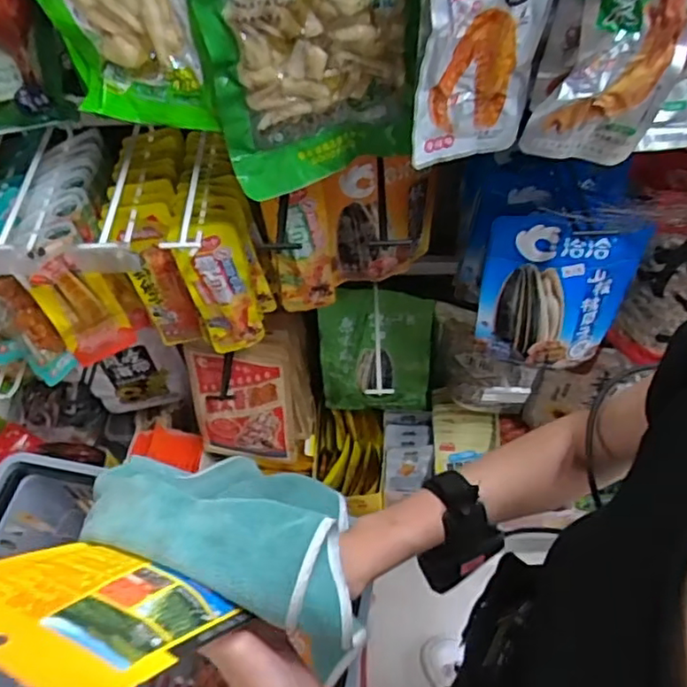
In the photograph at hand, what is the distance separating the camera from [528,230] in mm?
628

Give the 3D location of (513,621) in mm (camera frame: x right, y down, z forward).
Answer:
(127, 206, 462)

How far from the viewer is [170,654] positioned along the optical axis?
12.77 inches

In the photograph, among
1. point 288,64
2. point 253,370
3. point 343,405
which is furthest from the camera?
point 343,405

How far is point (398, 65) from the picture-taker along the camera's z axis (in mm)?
531

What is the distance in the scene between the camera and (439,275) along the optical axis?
3.196 feet

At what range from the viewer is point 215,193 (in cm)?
67.1

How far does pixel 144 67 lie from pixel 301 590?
0.44 m

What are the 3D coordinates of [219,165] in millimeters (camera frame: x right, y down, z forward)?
(-137, -196, 688)

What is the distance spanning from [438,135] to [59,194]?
0.43 metres

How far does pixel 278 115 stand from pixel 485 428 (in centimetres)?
82.9

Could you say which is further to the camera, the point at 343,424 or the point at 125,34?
the point at 343,424

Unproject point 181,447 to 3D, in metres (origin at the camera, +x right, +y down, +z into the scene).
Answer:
(-0.292, 0.188, 1.125)

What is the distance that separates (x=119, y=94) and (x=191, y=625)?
1.450 ft

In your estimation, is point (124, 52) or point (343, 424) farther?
point (343, 424)

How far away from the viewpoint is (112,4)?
49.3 centimetres

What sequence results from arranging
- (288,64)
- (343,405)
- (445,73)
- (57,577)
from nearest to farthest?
(57,577)
(445,73)
(288,64)
(343,405)

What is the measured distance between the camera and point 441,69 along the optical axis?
447 millimetres

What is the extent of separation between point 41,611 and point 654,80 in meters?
0.51

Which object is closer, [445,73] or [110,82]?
[445,73]

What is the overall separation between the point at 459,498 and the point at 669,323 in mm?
436

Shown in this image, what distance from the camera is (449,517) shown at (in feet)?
1.57

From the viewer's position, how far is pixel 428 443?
116.1 cm
